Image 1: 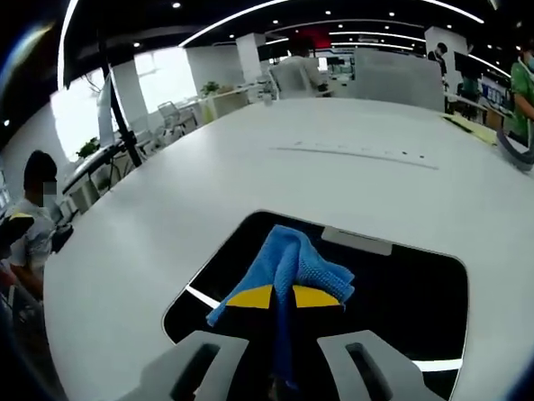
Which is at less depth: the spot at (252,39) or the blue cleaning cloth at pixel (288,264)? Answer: the blue cleaning cloth at pixel (288,264)
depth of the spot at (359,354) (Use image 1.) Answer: 5cm
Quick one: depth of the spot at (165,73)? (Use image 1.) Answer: 352cm
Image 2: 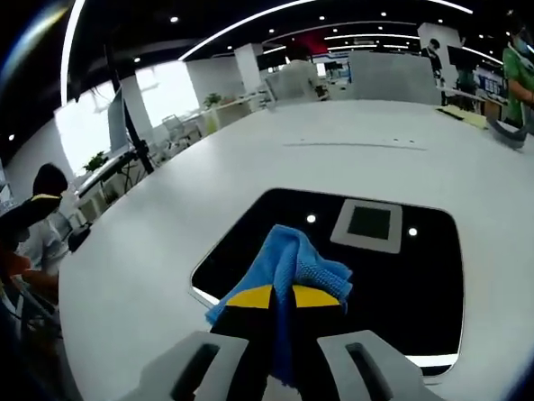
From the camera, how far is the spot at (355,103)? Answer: 67cm
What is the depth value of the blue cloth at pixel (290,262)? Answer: 12cm
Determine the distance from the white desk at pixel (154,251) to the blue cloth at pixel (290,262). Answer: 19cm
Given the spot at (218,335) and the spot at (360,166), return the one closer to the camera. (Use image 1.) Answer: the spot at (218,335)
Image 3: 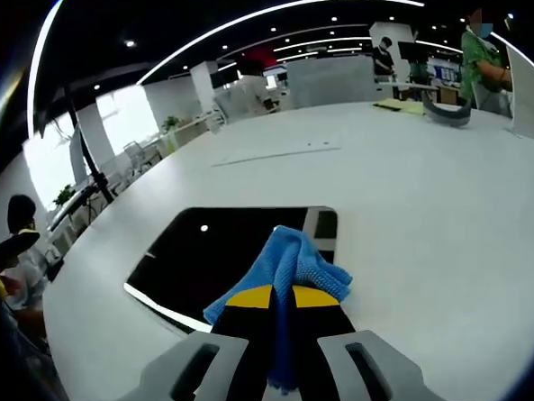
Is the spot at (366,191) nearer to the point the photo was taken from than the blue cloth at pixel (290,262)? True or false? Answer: false
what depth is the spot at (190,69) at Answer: 488cm
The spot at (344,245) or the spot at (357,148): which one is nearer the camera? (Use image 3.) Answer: the spot at (344,245)
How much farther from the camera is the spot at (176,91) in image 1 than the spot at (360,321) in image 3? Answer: 382cm
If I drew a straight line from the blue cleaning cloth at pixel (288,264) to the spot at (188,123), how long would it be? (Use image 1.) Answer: 414cm
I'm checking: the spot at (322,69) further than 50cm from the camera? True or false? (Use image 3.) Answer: true
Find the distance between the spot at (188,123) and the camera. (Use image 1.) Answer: 352cm
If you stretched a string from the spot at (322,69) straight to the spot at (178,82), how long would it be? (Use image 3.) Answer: 607cm
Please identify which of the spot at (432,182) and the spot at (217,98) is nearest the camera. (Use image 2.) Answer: the spot at (432,182)
